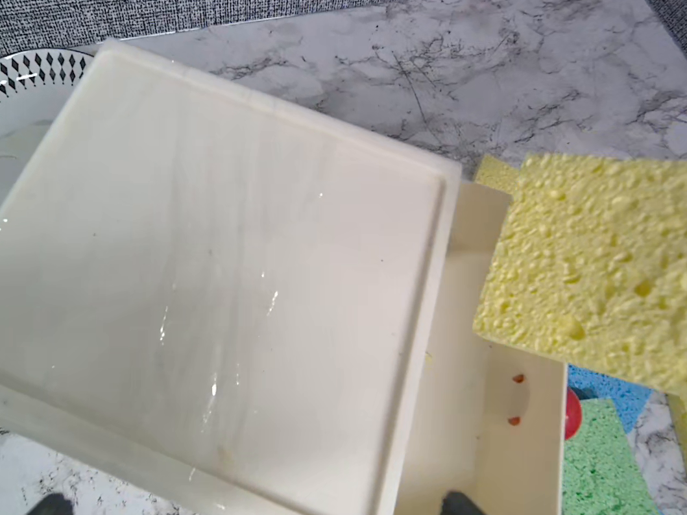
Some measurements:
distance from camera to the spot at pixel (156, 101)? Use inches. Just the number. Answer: 8.0
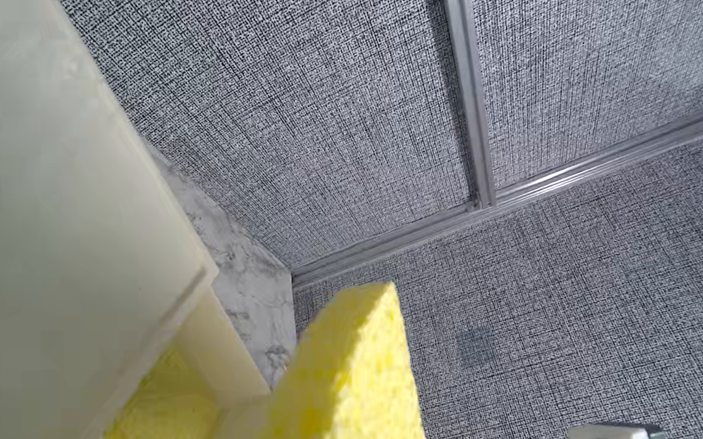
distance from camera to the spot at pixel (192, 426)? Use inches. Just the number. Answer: 10.0
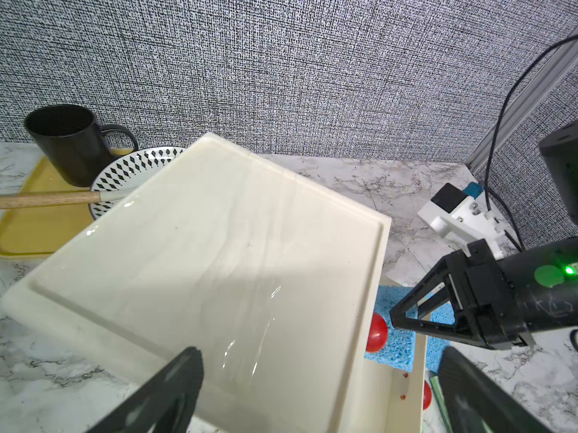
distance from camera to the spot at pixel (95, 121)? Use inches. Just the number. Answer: 16.1
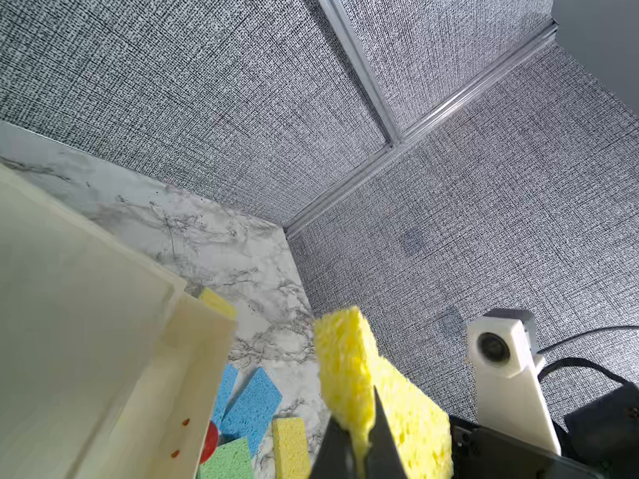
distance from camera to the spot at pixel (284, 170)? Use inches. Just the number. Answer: 29.1
